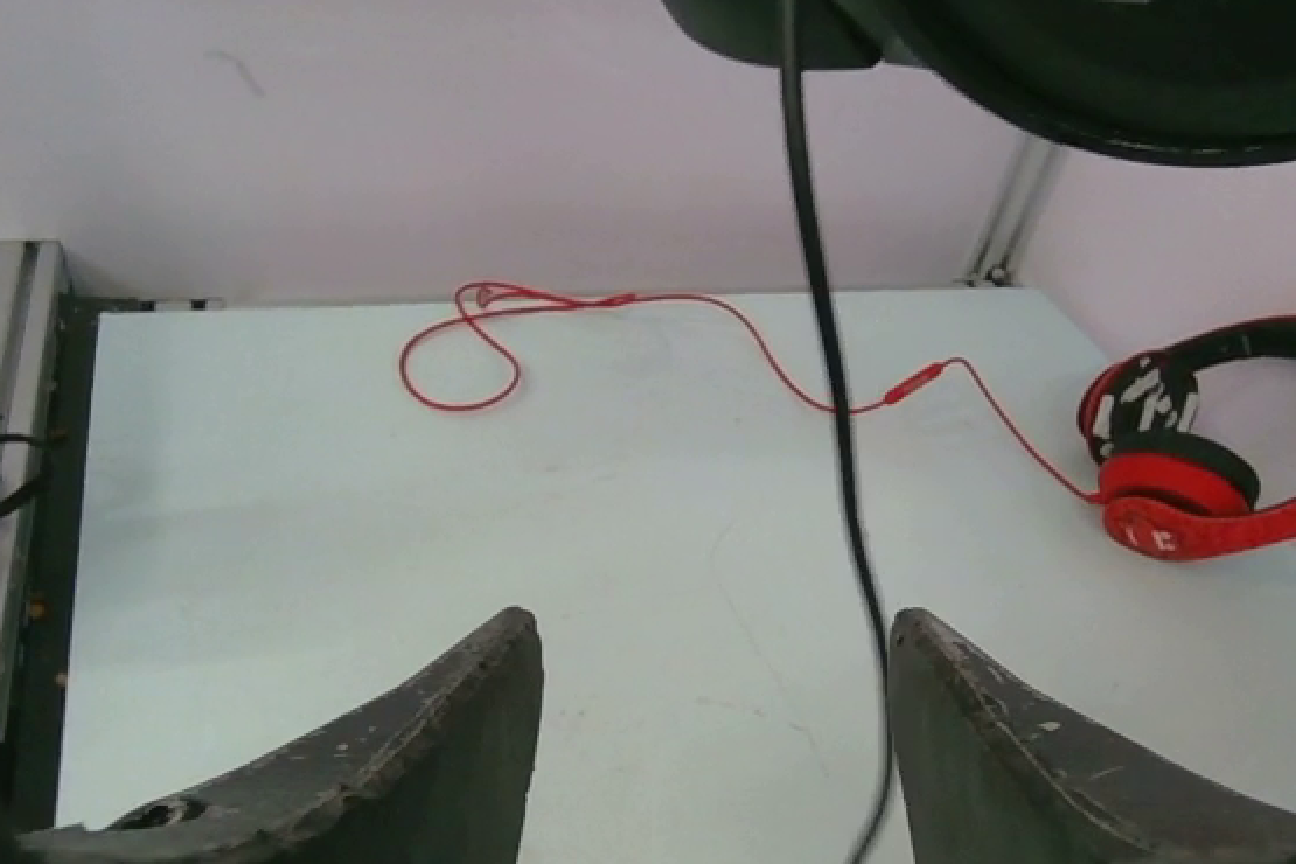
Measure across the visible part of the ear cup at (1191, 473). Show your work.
Real size: about 8.4 cm
Opposite edges: (1107, 461), (1259, 483)
Size in the image = sqrt((1259 - 1107)^2 + (483 - 461)^2) = 154 px
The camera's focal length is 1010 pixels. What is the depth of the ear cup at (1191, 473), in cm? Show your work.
Distance from the camera = focal length * real size / size in the image = 1010 * 8.4 / 154 = 55.1 cm
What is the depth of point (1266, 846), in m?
0.062
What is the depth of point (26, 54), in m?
0.561
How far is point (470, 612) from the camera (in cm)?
48.9
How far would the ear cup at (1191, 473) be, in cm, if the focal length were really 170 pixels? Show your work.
Distance from the camera = focal length * real size / size in the image = 170 * 8.4 / 154 = 9.3 cm
